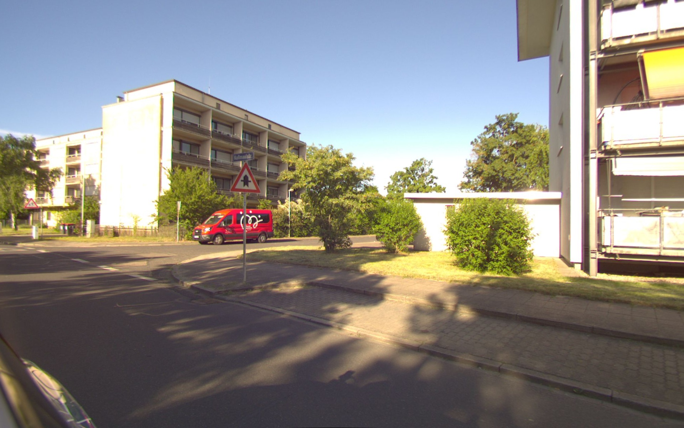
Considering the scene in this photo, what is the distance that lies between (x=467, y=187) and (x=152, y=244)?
34753 millimetres

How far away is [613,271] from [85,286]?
14.8m

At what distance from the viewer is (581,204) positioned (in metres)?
11.3

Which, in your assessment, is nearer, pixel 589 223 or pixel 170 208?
pixel 589 223

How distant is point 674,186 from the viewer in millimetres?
10688

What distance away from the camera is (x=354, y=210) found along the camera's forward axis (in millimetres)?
14771

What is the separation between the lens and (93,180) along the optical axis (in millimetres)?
46793

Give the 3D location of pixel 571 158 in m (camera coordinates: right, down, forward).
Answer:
(7.59, -1.69, 11.51)

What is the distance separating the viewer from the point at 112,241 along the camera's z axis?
24.4m

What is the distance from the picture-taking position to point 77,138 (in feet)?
168

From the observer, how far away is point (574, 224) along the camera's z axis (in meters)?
11.4

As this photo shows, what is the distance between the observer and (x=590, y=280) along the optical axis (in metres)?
8.63

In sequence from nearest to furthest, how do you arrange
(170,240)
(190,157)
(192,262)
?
(192,262) → (170,240) → (190,157)

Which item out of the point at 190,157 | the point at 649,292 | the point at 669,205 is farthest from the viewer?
the point at 190,157

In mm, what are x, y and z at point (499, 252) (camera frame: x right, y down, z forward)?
(4242, 995, 9238)

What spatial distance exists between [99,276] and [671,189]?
16.9m

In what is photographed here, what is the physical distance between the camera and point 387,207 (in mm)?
15356

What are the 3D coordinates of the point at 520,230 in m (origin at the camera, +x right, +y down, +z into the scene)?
(4.78, 0.44, 9.23)

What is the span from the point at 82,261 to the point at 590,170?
1771cm

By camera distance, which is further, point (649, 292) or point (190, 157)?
point (190, 157)

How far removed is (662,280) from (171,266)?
15175 millimetres

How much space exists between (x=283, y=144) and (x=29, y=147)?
28.9 metres

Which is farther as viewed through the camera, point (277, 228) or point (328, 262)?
point (277, 228)
